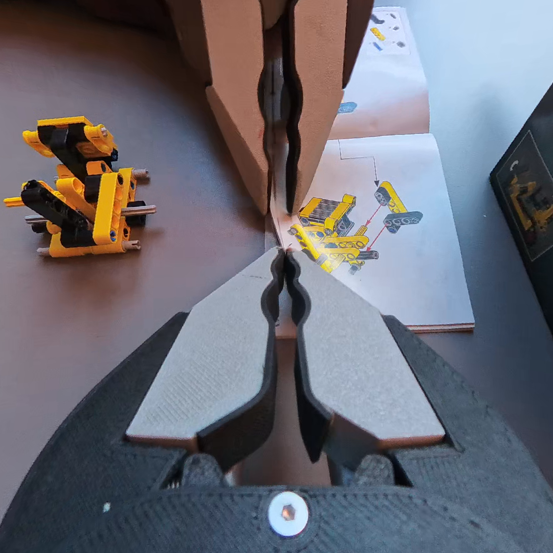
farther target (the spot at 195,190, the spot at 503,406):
the spot at 195,190
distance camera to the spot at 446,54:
9 inches
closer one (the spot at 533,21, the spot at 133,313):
the spot at 133,313
